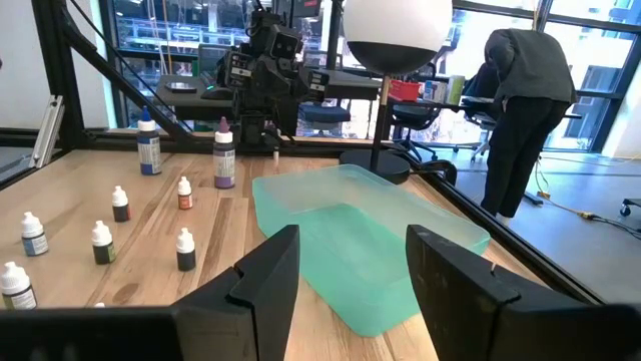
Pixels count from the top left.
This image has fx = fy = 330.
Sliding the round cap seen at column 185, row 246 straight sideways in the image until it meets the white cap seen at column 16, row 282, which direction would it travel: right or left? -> Left.
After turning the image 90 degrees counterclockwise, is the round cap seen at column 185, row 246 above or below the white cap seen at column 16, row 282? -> Above.
